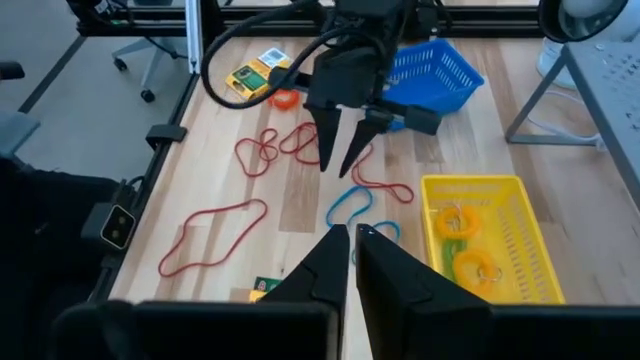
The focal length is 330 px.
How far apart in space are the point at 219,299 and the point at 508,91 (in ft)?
1.741

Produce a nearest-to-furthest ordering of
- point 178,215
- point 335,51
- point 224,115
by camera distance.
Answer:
point 335,51
point 178,215
point 224,115

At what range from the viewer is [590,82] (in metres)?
0.308

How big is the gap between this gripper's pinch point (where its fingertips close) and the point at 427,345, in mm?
60

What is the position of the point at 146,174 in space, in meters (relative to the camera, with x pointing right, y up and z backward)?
(-0.251, 0.011, -0.465)

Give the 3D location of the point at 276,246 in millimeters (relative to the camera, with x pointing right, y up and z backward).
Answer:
(-53, -79, -398)

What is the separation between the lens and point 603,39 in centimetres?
42.2

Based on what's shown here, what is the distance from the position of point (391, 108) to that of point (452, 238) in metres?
0.172

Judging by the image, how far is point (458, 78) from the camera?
49.3 cm

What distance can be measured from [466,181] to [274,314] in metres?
0.385

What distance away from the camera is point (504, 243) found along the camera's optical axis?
1.239 feet

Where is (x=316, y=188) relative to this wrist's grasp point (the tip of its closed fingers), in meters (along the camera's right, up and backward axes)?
(-0.015, 0.010, -0.330)

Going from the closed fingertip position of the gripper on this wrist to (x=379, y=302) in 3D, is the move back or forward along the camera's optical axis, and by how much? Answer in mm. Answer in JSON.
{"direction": "back", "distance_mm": 33}

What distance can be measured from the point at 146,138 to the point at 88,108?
165.9 cm

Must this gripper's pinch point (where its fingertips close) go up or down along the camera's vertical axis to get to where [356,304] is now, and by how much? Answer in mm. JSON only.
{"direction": "down", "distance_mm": 116}

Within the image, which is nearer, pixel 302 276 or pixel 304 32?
pixel 302 276

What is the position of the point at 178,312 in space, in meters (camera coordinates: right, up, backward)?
(-0.015, -0.014, -0.034)

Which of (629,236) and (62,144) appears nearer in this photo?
(629,236)

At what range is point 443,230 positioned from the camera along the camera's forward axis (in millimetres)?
381

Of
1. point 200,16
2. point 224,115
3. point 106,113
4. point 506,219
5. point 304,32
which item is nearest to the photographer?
point 506,219

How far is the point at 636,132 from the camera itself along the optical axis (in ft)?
0.899

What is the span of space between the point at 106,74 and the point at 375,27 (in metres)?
2.175

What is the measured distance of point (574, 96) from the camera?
1.660 ft

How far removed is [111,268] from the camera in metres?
0.391

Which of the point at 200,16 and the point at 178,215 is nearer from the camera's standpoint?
the point at 178,215

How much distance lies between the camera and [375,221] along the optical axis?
1.344 feet

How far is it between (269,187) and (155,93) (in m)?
1.672
